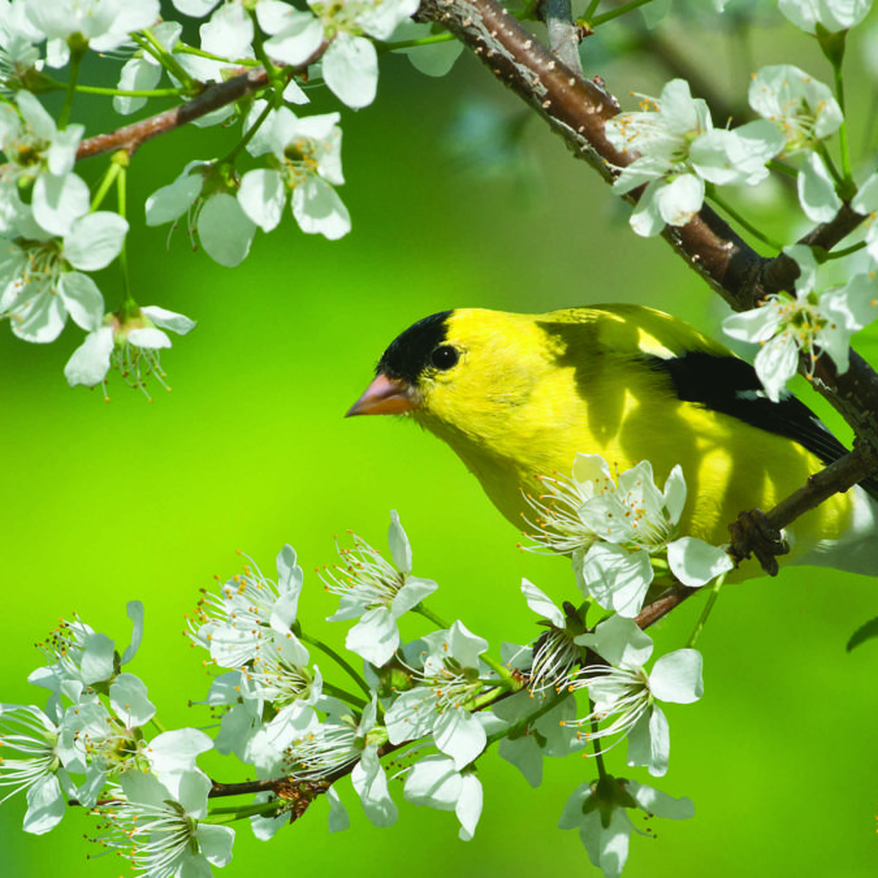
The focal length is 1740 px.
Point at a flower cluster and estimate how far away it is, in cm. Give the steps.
Location: (622, 531)
Opposite edges: (531, 497), (719, 575)
Apparent size = √((719 - 531)² + (575 - 497)²) = 204 px
Real size ≈ 3.1 cm
Depth = focal length × real size / apparent size = 1740 × 3.1 / 204 = 26.4 cm
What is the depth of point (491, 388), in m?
0.377
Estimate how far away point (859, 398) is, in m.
0.263
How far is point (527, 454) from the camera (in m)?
0.362
